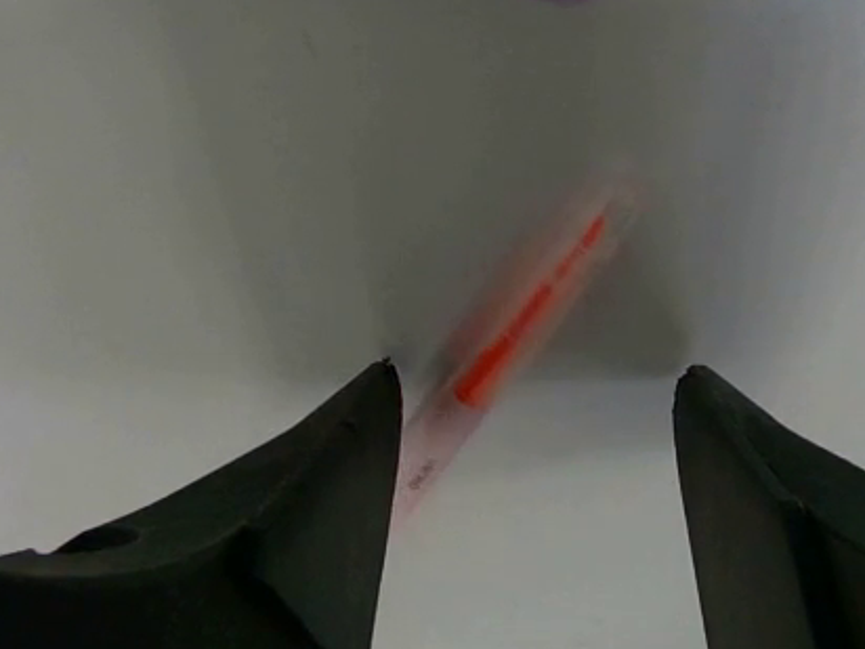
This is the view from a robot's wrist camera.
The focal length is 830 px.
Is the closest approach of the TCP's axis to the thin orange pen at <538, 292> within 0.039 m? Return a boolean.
true
